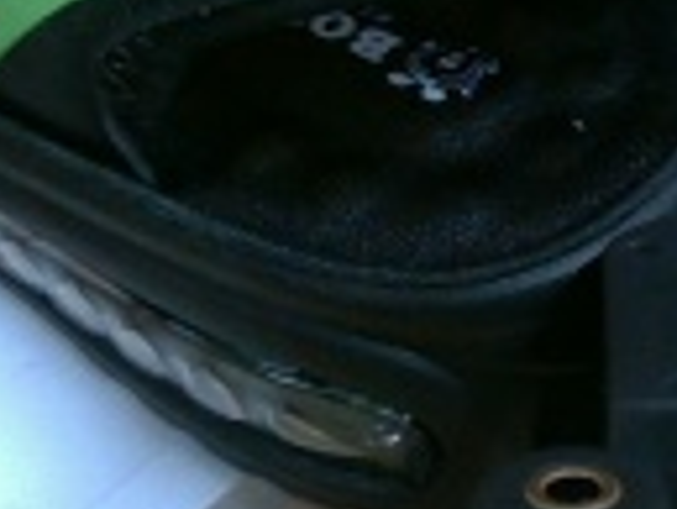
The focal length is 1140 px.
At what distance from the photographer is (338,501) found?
11.5cm

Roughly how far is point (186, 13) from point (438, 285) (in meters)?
0.03

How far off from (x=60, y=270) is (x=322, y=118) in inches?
1.26

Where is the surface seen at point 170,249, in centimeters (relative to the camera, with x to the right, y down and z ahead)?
(-1.4, 0.0, 10.7)

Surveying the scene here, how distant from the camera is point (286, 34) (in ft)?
0.39

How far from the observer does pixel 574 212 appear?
0.304 ft

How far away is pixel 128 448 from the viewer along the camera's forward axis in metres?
0.13

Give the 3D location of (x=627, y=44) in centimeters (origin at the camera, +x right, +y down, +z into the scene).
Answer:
(2.7, -2.0, 10.4)

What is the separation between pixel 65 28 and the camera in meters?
0.10

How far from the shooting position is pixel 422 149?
10.7 centimetres

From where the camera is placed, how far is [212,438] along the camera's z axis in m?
0.12

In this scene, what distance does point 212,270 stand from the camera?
10.6 centimetres

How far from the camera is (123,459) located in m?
0.13

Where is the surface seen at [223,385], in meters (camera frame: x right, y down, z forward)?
(-0.010, 0.013, 0.114)
